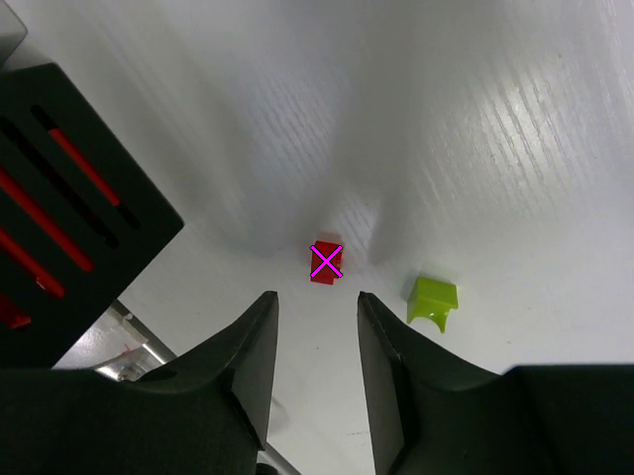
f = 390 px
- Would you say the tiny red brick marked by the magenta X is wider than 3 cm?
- Nope.
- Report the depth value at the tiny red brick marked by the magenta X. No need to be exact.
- Roughly 16 cm.
